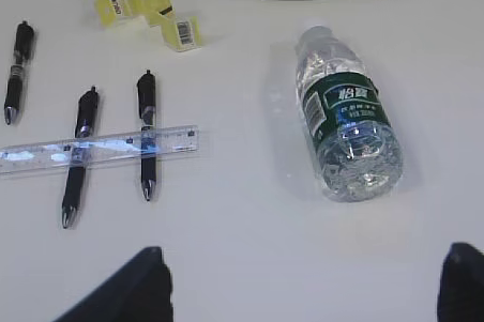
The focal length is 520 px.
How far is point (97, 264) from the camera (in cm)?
37.1
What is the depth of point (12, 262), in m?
0.38
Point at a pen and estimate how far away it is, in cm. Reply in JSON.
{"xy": [24, 31], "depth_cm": 53.2}
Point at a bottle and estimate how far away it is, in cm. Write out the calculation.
Pixel: (358, 149)
Endpoints: (307, 123), (379, 101)
Apparent span = √((379 − 307)² + (123 − 101)²) = 75 px
True span ≈ 5.6 cm
Depth = focal length × true span / apparent span = 520 × 5.6 / 75 = 38.8 cm
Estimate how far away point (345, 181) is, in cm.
36.7
